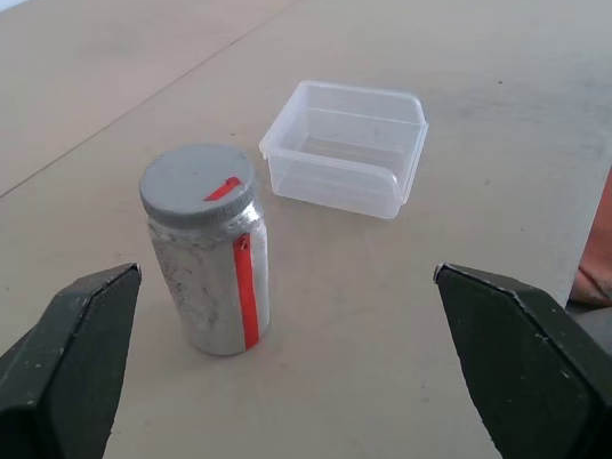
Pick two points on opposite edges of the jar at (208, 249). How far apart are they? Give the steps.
Real size ≈ 4.9 cm
Opposite edges: (158, 259), (266, 239)
Size in pixels = √((266 − 158)² + (259 − 239)²) = 110 px
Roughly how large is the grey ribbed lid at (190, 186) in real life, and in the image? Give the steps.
Real size ≈ 4.7 cm
Opposite edges: (140, 192), (255, 179)
Size in pixels = √((255 − 140)² + (192 − 179)²) = 116 px
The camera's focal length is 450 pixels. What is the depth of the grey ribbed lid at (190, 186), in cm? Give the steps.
Distance from the camera = focal length × real size ÷ size in pixels = 450 × 4.7 ÷ 116 = 18.2 cm
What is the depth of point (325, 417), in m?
0.213
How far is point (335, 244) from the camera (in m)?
0.290
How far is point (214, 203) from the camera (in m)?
0.175
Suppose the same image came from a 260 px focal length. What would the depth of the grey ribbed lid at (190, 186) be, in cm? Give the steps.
Distance from the camera = focal length × real size ÷ size in pixels = 260 × 4.7 ÷ 116 = 10.5 cm
